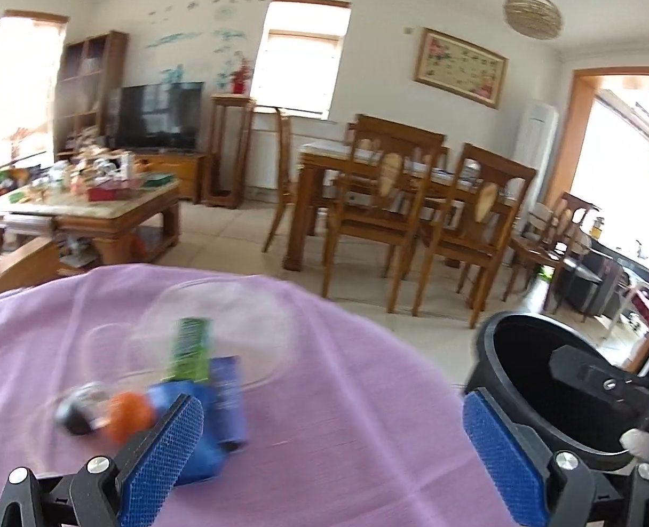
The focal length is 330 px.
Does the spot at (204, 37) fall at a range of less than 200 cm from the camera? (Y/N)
N

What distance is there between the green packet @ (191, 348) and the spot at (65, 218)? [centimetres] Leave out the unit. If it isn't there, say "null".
164.1

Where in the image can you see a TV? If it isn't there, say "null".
(159, 116)

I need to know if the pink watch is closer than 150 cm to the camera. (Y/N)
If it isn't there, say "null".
null

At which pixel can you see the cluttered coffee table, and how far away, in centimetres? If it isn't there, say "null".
(89, 199), 142.7 cm

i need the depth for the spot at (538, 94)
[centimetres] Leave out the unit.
279.9

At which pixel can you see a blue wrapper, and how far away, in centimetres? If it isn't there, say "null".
(228, 401), 21.1 cm

